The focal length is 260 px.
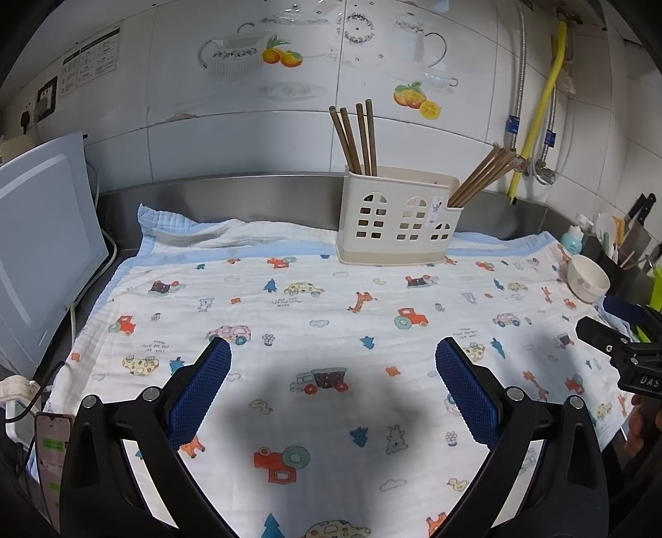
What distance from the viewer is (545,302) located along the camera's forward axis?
0.345 metres

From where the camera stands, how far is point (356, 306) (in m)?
0.315

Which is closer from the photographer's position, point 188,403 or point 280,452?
point 188,403

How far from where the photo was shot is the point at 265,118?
13.81 inches

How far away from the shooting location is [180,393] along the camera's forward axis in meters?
0.062

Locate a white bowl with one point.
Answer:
(587, 278)

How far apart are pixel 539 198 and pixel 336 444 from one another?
777mm

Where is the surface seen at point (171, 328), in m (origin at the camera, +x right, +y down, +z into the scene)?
(-0.191, 0.071, 0.251)

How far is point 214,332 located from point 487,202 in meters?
0.582

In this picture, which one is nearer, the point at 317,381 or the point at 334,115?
the point at 317,381

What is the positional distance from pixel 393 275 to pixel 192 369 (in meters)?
0.335

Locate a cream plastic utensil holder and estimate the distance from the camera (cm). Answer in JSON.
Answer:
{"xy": [396, 215], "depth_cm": 34.9}

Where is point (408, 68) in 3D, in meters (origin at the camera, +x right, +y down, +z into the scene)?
(0.132, -0.348, 0.329)

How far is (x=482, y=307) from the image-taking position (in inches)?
13.01

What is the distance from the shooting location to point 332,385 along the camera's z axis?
0.223 meters

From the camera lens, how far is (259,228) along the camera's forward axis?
40.4 cm

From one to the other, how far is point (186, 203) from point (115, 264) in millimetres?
187

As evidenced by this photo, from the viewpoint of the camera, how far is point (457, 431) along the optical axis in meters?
0.181

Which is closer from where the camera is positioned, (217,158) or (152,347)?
(152,347)

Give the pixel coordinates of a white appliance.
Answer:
(45, 248)

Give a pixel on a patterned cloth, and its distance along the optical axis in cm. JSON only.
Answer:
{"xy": [331, 314], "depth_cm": 30.0}
